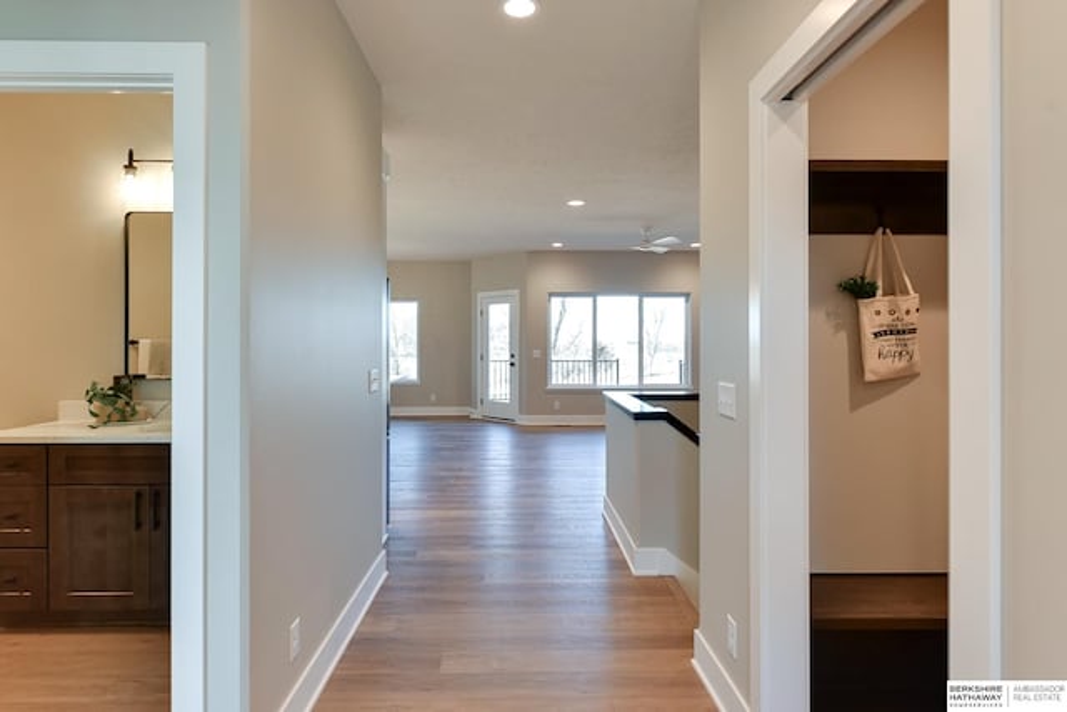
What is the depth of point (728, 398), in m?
2.03
